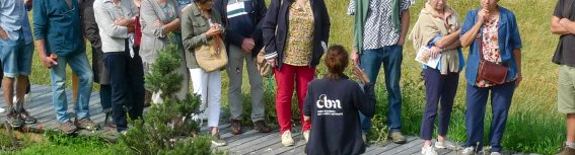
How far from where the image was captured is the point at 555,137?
30.1ft

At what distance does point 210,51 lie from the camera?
930 cm

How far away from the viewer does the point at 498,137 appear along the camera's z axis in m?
8.78

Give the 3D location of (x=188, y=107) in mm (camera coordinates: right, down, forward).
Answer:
(-638, 196, 7626)

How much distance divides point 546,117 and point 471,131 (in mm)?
1328

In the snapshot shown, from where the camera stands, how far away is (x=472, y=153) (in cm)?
884

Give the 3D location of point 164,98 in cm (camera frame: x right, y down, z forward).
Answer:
(-79, 14, 767)

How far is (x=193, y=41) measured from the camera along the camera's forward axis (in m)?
9.24

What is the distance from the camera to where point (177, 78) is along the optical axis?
7.63m

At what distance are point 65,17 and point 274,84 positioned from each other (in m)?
2.41

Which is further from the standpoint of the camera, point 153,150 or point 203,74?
point 203,74

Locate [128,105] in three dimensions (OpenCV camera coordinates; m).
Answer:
(-1.27, 0.23, 9.53)

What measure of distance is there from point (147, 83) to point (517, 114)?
333cm

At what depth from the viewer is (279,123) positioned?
9.64 meters

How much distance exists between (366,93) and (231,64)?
231 cm

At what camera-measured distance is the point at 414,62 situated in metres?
13.7

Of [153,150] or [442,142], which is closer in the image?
[153,150]

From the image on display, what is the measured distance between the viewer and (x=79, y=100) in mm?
10003

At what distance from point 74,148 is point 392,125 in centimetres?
259

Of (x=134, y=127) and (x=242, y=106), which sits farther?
(x=242, y=106)

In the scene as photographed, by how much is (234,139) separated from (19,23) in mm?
2078
